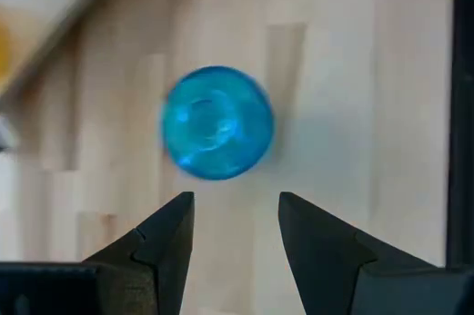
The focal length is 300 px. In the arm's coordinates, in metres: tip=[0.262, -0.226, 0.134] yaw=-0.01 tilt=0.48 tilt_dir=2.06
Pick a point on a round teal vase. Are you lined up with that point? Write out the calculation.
Round teal vase: at (216, 123)
Spot straight below the gripper: (268, 187)
Offset right in the image: about -0.020 m
Offset up in the image: about 0.039 m
Image right, in the arm's axes = (cos(yaw), sin(yaw)) = (cos(-0.01), sin(-0.01)) = (1.000, -0.010)
Image up, in the arm's axes = (-sin(yaw), cos(yaw)) = (0.010, 1.000)
Move = offset right * image right + offset up * image up = -0.020 * (1.000, -0.010) + 0.039 * (0.010, 1.000) = (-0.020, 0.039) m
Target = tip + move = (0.262, -0.226) + (-0.020, 0.039) = (0.242, -0.187) m
Length of the move = sqrt((-0.020)^2 + 0.039^2) = 0.044 m
Lined up (within 0.02 m)? 0.044 >= 0.02, so no
